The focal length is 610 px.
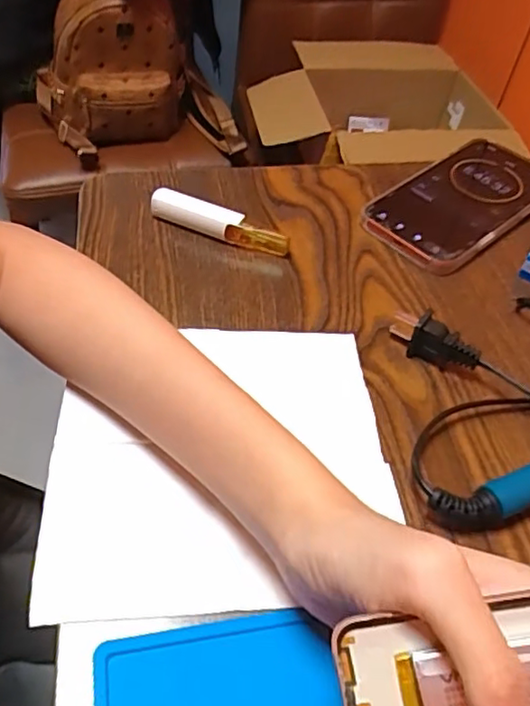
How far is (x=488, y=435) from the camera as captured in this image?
354mm

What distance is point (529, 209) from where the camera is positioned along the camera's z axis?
1.562 feet

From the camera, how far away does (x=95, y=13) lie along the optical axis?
33.05 inches

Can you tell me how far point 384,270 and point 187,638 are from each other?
26.6 centimetres

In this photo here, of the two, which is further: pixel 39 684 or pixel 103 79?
pixel 103 79

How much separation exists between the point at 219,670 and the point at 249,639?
1.7cm

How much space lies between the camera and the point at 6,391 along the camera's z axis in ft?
4.407

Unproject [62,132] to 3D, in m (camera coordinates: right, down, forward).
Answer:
(-0.357, -0.389, 1.023)

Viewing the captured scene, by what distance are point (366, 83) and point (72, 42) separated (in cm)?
50.5

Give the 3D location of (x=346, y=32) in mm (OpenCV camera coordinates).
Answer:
(164, -650, 1191)

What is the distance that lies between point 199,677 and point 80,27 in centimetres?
90.1

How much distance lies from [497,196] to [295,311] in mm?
207

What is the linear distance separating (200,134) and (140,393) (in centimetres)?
87.7

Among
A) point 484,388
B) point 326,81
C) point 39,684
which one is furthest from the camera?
point 326,81

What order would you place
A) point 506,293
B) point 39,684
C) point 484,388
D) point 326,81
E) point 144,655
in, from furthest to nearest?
1. point 326,81
2. point 39,684
3. point 506,293
4. point 484,388
5. point 144,655

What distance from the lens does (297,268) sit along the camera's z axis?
421 millimetres

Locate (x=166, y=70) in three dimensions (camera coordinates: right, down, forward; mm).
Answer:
(-162, -468, 960)

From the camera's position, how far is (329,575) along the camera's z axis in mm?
219

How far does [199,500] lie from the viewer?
1.015ft

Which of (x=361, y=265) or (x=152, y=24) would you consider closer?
(x=361, y=265)

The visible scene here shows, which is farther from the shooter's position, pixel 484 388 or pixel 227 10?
pixel 227 10

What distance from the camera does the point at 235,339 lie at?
384 millimetres

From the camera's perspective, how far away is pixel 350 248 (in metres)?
0.441
